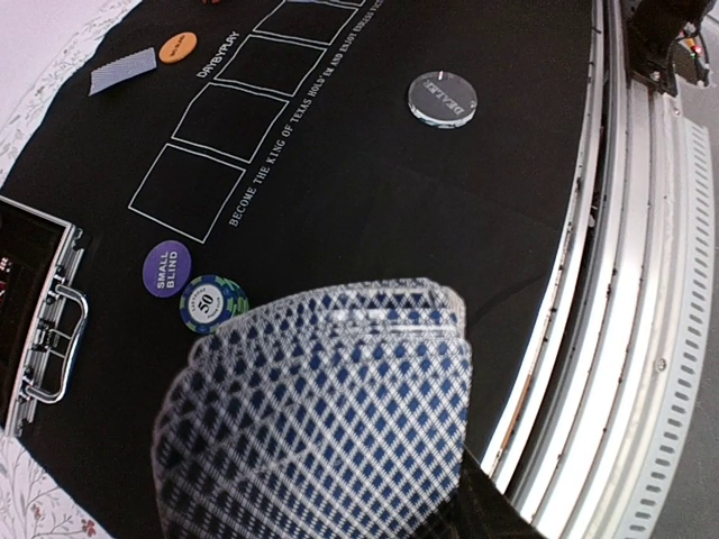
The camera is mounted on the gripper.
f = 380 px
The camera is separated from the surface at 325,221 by 11.0 inches.
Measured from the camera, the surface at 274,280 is 10.6 inches away.
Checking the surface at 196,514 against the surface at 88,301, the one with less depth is the surface at 196,514.
